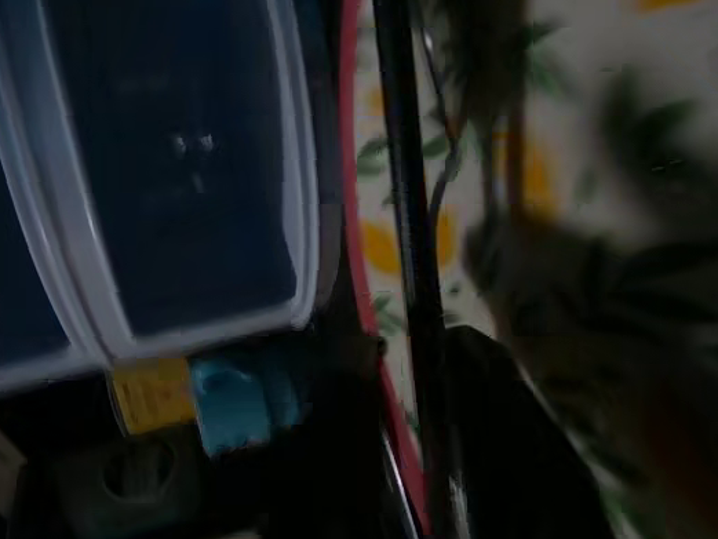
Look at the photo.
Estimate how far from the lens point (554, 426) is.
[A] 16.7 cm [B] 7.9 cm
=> [B] 7.9 cm
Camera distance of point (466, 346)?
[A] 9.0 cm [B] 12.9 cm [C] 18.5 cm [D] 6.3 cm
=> [A] 9.0 cm
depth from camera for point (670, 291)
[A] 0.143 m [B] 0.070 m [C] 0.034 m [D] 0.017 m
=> [B] 0.070 m
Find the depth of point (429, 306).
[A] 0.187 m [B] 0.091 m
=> [B] 0.091 m
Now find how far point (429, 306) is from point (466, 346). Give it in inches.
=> 0.3 in
